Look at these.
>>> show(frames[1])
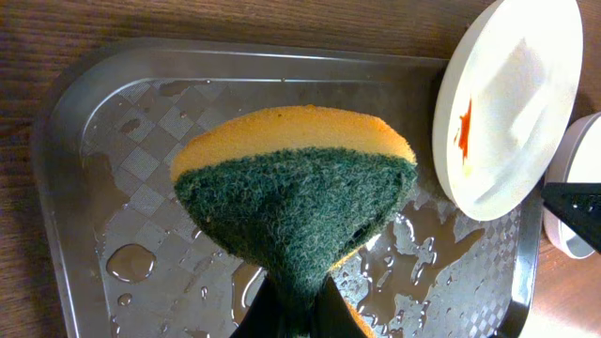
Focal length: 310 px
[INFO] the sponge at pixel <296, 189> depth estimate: 2.6 inches
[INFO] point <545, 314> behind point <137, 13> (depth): 10.7 inches
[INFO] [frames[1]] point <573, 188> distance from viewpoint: 10.4 inches
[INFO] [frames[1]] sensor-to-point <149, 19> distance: 5.4 inches
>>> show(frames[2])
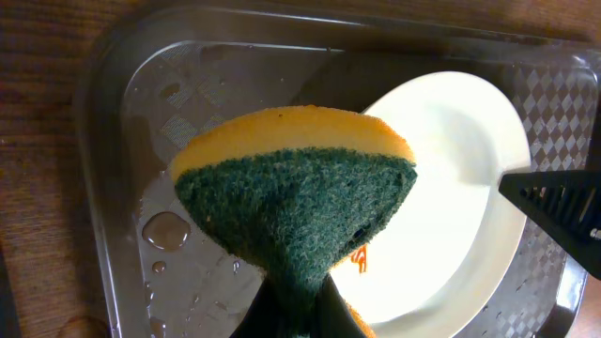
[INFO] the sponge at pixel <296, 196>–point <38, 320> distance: 5.6 inches
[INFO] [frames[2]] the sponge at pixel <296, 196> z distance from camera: 2.8 inches
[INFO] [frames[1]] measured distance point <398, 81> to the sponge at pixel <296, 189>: 7.1 inches
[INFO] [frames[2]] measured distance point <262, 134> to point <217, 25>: 3.5 inches
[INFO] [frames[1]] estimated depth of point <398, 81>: 8.6 inches
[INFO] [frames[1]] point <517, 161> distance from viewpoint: 11.8 inches
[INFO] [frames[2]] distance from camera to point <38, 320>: 5.2 inches
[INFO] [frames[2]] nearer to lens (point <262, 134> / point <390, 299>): point <262, 134>
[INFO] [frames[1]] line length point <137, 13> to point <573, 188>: 13.7 inches
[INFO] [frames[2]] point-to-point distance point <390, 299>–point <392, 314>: 0.6 inches
